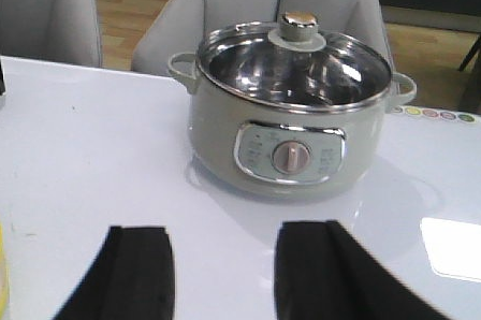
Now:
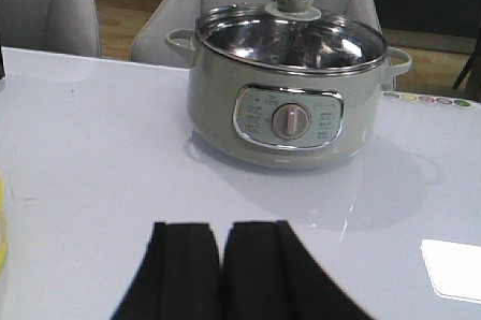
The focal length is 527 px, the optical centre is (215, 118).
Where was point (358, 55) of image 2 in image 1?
[362, 83]
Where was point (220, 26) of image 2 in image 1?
[221, 48]
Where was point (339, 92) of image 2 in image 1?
[341, 129]
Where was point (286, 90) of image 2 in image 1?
[287, 128]
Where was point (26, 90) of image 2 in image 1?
[27, 107]
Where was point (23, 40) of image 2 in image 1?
[23, 44]
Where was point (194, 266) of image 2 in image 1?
on the gripper
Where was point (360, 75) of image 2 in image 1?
[363, 111]
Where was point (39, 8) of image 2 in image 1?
[39, 12]
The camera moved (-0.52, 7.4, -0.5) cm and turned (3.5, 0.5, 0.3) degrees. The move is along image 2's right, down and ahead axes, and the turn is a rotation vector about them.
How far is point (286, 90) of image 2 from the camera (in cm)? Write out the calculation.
Match in image 1: (287, 128)
Lens distortion: small
Corrected for the turn = (287, 128) rotated by (-3.5, -0.5, -0.3) degrees = (283, 160)
Parallax in y = 160 − 90 = 70 px
Pixels from centre = 160 − 118 = 42 px
Depth = (focal length × move down − pixels from centre × move ahead) ÷ parallax = (527 × 7.4 − 42 × (-0.5)) ÷ 70 = (3899.8 − (-21)) ÷ 70 = 3920.8 ÷ 70 = 56.0 cm
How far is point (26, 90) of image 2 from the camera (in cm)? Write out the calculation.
Match in image 1: (27, 107)
Lens distortion: small
Corrected for the turn = (27, 107) rotated by (-3.5, -0.5, -0.3) degrees = (22, 140)
Parallax in y = 140 − 90 = 50 px
Pixels from centre = 140 − 118 = 22 px
Depth = (focal length × move down − pixels from centre × move ahead) ÷ parallax = (527 × 7.4 − 22 × (-0.5)) ÷ 50 = (3899.8 − (-11)) ÷ 50 = 3910.8 ÷ 50 = 78.2 cm
